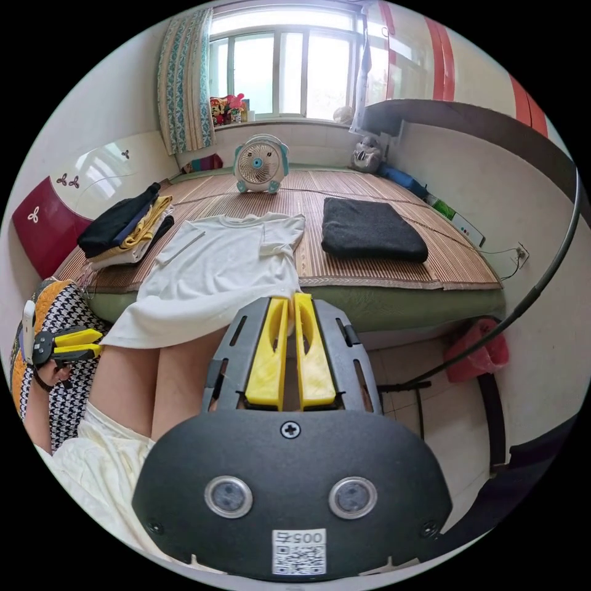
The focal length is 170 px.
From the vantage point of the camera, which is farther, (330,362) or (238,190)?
(238,190)

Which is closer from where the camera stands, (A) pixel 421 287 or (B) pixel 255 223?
(A) pixel 421 287

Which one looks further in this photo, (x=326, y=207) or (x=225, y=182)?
(x=225, y=182)

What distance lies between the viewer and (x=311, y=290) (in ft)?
1.33

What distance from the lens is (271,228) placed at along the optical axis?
1.818 feet

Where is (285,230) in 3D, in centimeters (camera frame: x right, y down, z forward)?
(-3.8, -22.1, 53.5)

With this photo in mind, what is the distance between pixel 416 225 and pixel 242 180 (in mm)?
877

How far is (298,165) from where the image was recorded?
1.36m

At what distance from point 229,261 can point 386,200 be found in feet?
2.94

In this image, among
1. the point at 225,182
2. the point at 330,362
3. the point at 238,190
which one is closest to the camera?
the point at 330,362

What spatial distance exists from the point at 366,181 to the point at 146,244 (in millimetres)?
1388

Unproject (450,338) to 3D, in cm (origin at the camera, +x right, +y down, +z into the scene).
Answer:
(97.9, 25.9, 82.4)

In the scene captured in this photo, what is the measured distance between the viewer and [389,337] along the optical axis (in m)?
0.73

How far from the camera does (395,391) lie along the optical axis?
2.208 feet

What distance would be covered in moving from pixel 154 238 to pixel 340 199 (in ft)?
2.46

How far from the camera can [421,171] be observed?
0.99 m

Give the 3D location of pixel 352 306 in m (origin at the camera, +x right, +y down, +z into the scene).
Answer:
(0.133, 0.020, 0.405)

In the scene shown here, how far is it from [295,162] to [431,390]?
2131 mm

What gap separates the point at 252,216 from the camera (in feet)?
1.90

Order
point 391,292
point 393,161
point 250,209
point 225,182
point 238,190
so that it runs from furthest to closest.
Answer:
point 393,161 > point 225,182 > point 238,190 > point 250,209 > point 391,292

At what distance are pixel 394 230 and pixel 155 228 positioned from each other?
2.767ft

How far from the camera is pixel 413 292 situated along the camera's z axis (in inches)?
15.98

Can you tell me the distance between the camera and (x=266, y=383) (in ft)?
0.21
